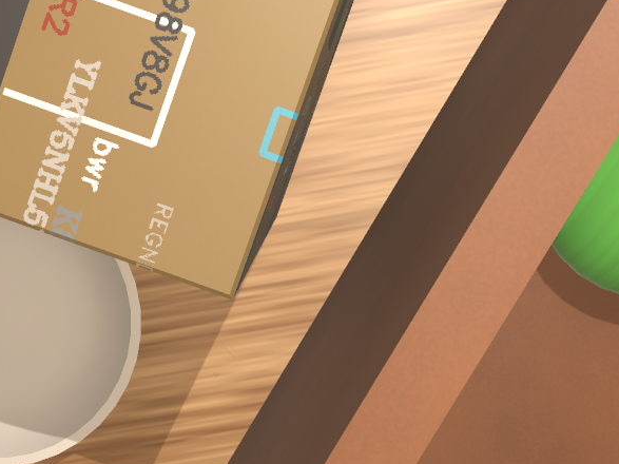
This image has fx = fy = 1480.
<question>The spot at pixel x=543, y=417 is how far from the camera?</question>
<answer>approx. 46.0 centimetres</answer>
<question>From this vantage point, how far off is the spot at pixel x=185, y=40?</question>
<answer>approx. 25.4 centimetres</answer>
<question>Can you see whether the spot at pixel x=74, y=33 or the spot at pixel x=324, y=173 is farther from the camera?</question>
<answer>the spot at pixel x=324, y=173</answer>
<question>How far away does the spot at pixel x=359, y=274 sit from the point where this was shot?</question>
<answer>approx. 39.4 centimetres</answer>
